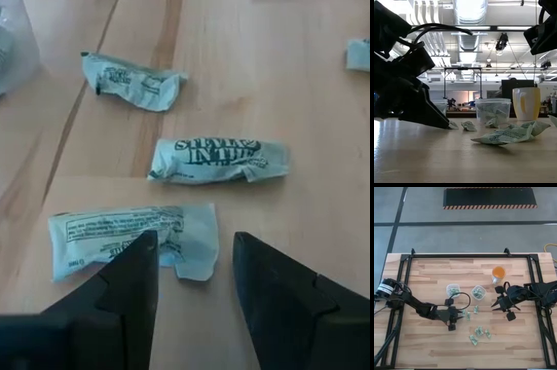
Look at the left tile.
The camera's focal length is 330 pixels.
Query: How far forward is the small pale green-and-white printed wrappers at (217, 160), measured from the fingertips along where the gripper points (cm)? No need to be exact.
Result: 2 cm
